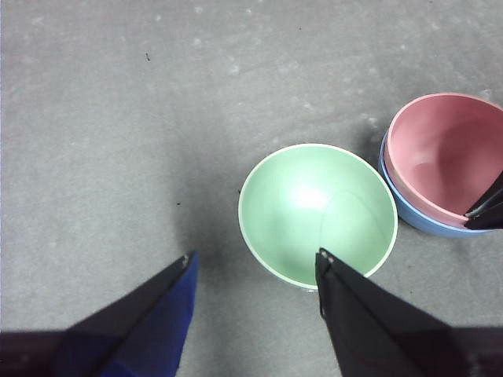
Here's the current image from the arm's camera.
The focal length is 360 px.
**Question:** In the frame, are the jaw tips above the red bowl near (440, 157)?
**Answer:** No.

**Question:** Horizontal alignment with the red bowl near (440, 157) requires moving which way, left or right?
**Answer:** Right.

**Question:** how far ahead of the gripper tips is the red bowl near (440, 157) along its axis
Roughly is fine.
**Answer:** Approx. 30 cm.

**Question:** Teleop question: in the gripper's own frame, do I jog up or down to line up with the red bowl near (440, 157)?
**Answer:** Down.

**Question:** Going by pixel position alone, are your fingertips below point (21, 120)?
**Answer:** Yes.

